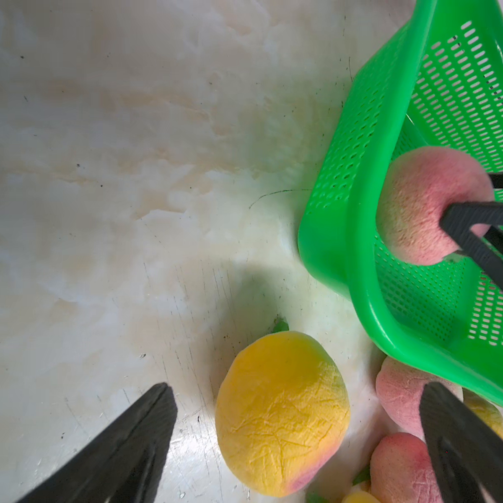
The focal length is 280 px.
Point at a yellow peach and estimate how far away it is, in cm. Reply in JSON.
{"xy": [279, 413], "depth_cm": 13.5}
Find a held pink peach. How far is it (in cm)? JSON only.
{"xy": [423, 204], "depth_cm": 16.6}
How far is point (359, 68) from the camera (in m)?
0.265
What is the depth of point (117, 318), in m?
0.151
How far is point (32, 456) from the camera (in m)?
0.131
